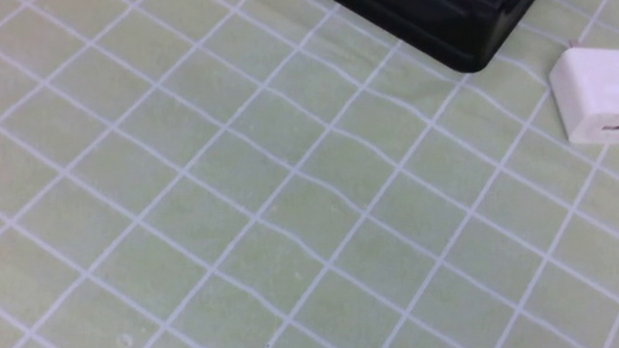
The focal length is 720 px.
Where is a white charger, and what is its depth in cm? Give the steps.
Location: (601, 92)
Opposite edges: (583, 48), (617, 143)
Size in the image = sqrt((617 - 583)^2 + (143 - 48)^2) = 101 px
Real size: about 6.3 cm
Depth = focal length * real size / size in the image = 720 * 6.3 / 101 = 44.9 cm
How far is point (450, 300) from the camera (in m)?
0.39
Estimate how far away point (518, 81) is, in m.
0.47
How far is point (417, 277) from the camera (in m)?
0.39
